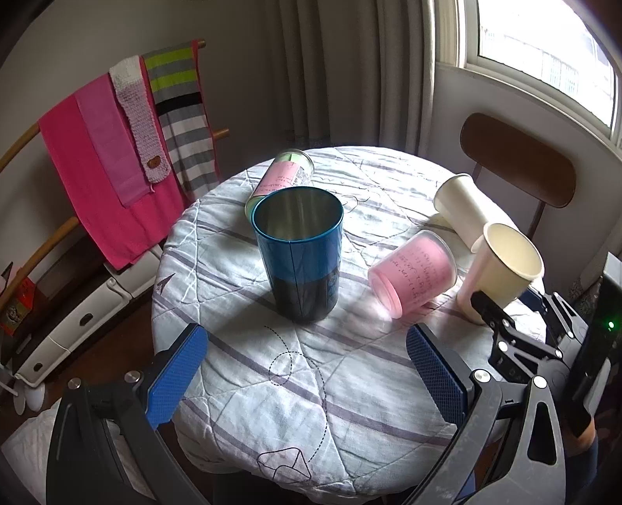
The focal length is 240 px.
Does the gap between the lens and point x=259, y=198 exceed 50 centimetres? Nope.
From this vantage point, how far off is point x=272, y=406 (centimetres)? 16.5
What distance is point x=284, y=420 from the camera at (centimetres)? 15.6
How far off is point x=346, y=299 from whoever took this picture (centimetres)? 23.6
